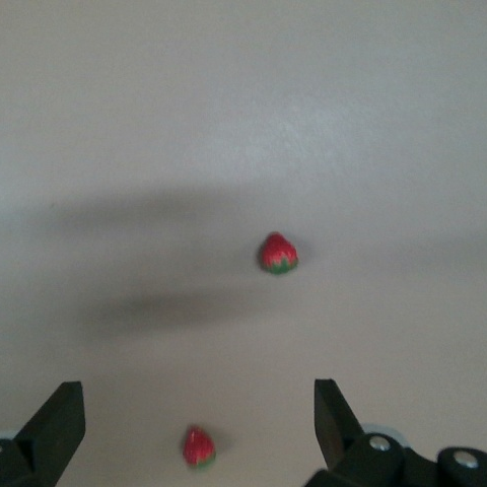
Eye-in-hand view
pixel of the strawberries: <199, 447>
